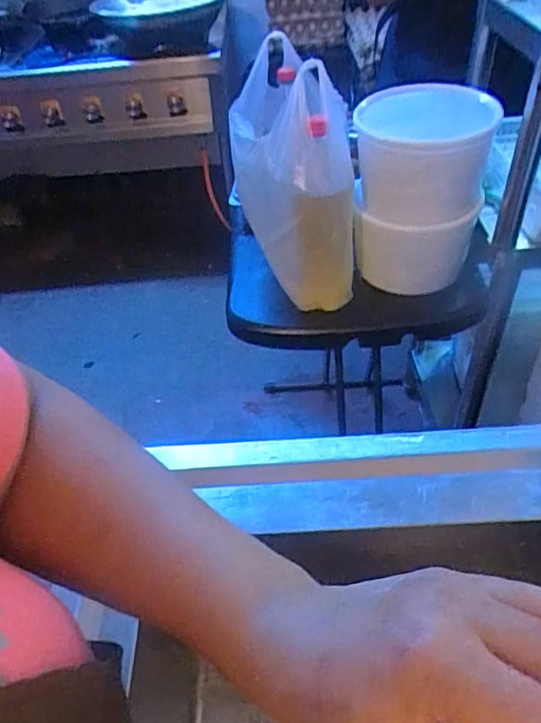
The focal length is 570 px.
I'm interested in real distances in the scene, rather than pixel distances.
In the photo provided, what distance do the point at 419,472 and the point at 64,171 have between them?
7.617ft

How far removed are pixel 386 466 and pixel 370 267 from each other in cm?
50.2

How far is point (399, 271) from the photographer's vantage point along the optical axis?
94.2 cm

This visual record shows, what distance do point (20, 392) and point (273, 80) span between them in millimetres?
711

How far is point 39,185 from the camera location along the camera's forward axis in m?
2.46

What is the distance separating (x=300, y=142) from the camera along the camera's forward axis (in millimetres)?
790

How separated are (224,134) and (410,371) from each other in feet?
3.42

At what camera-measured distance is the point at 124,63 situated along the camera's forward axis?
5.422ft

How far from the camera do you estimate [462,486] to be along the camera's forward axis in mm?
505

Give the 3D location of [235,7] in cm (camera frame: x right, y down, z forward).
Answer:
(-12.1, -123.4, 199.8)

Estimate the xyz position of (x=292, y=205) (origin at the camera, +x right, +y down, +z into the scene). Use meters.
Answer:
(0.033, -0.229, 0.842)

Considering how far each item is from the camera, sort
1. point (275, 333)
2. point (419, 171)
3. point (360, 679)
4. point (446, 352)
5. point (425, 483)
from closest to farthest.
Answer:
point (360, 679) → point (425, 483) → point (419, 171) → point (275, 333) → point (446, 352)

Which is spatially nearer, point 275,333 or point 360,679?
point 360,679

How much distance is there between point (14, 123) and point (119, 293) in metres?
0.66

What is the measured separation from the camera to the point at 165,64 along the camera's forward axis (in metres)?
1.65

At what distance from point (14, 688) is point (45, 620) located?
45 mm

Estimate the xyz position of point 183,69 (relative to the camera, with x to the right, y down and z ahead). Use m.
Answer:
(-0.254, -0.857, 1.682)

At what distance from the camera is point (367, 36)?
163.1 centimetres

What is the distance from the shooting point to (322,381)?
5.630 feet

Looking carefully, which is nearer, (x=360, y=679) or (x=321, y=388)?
(x=360, y=679)

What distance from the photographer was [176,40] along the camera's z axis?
1857 mm

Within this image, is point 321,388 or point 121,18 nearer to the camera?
point 321,388

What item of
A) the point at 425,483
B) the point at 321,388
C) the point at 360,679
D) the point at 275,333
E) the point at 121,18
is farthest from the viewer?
the point at 121,18
